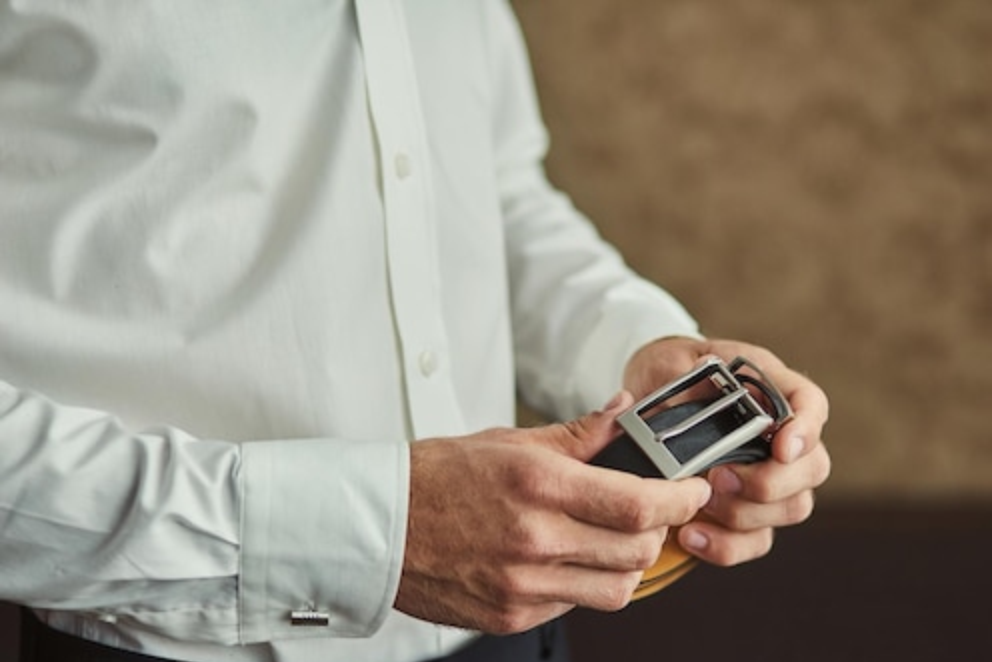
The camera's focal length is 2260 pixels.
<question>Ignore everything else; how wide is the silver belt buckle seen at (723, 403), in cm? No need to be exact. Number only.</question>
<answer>4</answer>
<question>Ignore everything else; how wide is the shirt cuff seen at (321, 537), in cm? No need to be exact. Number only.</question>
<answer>7</answer>
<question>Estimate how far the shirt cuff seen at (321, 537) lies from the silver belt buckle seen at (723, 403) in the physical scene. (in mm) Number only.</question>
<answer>196</answer>
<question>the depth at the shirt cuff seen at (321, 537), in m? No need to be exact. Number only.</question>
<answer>1.01</answer>
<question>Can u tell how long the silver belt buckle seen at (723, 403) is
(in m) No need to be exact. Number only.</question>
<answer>0.07</answer>
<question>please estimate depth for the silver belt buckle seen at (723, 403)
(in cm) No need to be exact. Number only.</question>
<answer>105</answer>
